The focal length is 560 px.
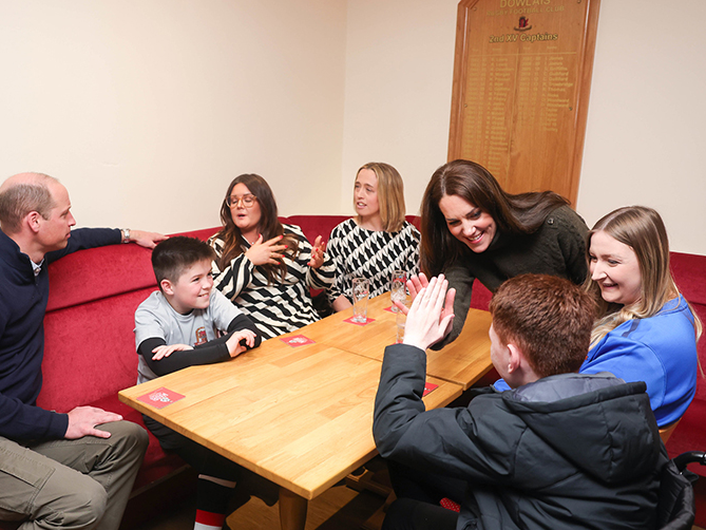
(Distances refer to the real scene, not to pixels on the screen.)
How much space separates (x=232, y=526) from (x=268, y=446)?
3.34ft

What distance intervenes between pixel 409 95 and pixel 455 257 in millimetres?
1918

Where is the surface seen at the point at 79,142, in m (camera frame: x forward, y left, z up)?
(2.62, 1.29, 0.58)

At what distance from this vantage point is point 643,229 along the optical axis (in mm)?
1609

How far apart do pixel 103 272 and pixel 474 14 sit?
8.83ft

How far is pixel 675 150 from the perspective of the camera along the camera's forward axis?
10.2 feet

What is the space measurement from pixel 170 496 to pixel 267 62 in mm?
2577

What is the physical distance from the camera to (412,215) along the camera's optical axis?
3.77m

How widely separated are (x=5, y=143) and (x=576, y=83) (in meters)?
2.97

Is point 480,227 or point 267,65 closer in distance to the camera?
point 480,227

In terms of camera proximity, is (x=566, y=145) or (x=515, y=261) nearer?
(x=515, y=261)

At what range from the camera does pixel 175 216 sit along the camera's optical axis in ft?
10.3

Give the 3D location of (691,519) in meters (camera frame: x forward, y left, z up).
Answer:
(1.05, -0.62, -0.47)

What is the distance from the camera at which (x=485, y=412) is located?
1176 mm

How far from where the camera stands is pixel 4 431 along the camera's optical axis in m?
1.67

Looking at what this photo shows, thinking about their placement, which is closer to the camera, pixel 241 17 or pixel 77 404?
pixel 77 404

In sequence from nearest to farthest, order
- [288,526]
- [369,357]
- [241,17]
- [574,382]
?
[574,382], [288,526], [369,357], [241,17]

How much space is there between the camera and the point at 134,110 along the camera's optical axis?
284 centimetres

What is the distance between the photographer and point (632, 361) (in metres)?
1.48

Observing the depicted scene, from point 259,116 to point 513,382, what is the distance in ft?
8.92

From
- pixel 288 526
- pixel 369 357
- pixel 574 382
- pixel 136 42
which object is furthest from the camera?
pixel 136 42

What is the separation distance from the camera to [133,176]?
9.45 feet

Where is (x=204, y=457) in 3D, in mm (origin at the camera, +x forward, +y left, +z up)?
(1917, 514, -664)
